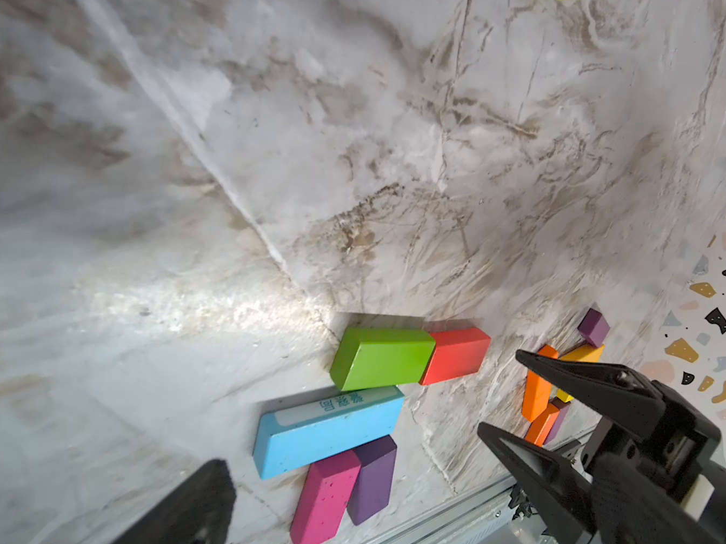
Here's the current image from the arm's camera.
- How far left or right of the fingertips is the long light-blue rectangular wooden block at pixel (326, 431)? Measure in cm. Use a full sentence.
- Measured left/right from the fingertips, the long light-blue rectangular wooden block at pixel (326, 431) sits 4.6 centimeters to the left.
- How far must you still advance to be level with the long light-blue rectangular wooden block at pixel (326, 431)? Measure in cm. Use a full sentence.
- Measured along the approach axis, the fingertips are short of the long light-blue rectangular wooden block at pixel (326, 431) by 7.6 centimeters.
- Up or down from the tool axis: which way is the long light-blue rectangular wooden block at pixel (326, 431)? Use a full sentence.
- In the tool frame, pointing straight at the long light-blue rectangular wooden block at pixel (326, 431) requires the gripper to move down.
